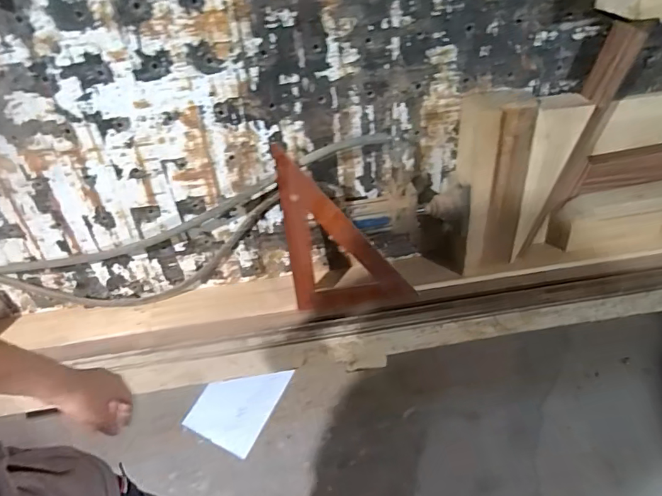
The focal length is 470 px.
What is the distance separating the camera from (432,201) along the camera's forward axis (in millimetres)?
1065

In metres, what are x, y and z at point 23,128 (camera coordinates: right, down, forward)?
(-0.604, -0.234, 0.920)

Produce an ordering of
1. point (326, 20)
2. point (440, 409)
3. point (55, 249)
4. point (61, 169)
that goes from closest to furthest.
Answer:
1. point (326, 20)
2. point (61, 169)
3. point (55, 249)
4. point (440, 409)

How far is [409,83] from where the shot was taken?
96.0 centimetres

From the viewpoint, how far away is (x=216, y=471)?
1285mm

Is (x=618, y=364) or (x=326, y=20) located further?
(x=618, y=364)

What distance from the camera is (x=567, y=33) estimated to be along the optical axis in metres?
0.961

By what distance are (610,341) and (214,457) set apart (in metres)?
1.260

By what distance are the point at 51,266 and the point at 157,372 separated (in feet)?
1.162

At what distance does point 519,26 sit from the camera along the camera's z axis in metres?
0.940

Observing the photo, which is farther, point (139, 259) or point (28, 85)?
point (139, 259)

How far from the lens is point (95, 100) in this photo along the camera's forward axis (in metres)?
0.898

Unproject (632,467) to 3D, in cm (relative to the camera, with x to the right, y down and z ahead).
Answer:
(82.2, 59.7, 127.5)

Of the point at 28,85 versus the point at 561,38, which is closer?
the point at 28,85

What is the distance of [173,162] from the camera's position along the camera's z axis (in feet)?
3.235

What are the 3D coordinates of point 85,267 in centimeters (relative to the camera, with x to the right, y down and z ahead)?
(-58.8, 4.8, 112.3)

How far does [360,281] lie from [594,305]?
0.562 metres

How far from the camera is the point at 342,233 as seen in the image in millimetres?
1046

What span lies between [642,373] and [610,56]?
101.3 cm

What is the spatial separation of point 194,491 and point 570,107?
130.4cm

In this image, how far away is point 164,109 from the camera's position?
3.011ft

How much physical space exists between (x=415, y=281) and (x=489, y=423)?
494 millimetres

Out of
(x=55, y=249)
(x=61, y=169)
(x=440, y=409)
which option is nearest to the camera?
(x=61, y=169)
